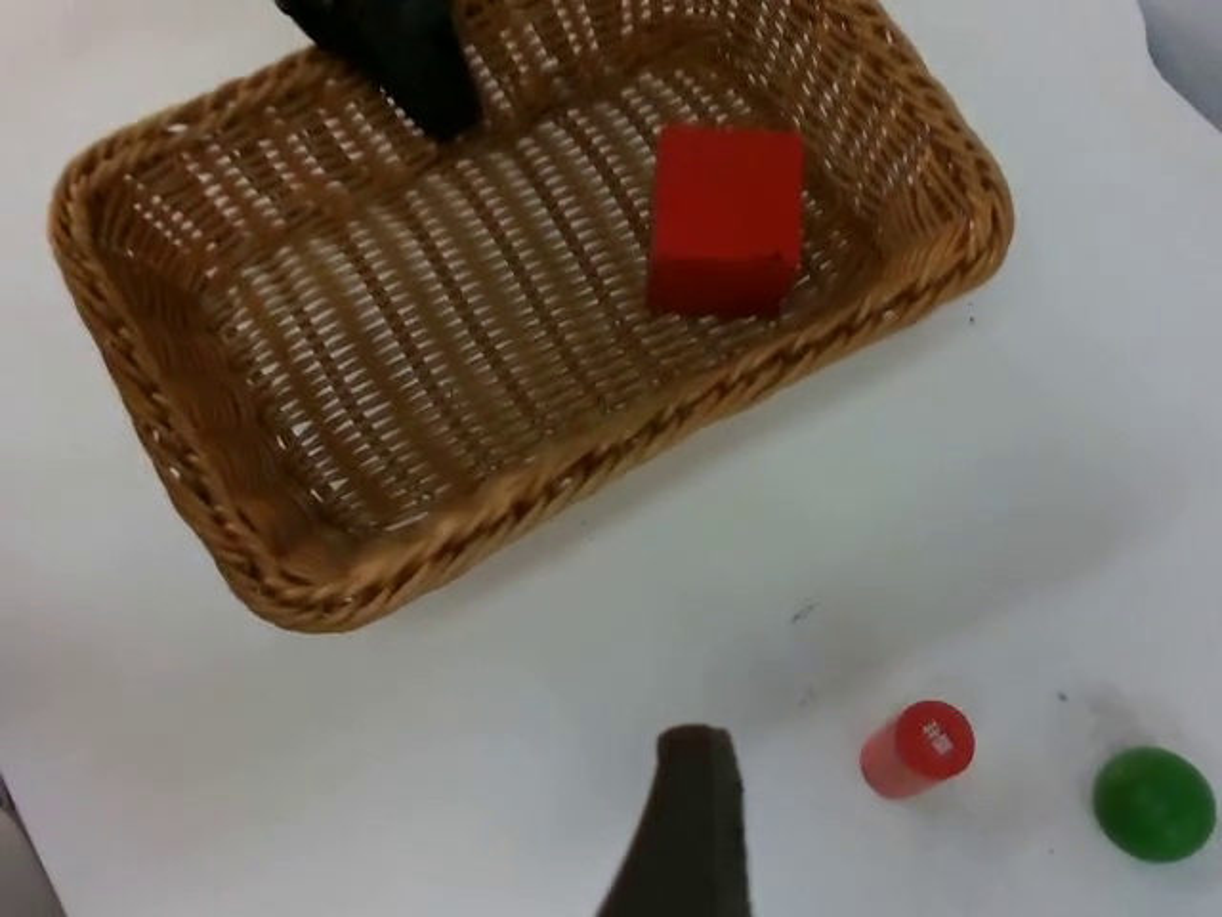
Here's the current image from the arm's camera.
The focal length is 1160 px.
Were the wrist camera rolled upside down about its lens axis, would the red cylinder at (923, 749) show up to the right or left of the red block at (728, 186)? left
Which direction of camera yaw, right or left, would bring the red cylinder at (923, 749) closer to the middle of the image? right
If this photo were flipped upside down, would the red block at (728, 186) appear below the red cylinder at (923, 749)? yes
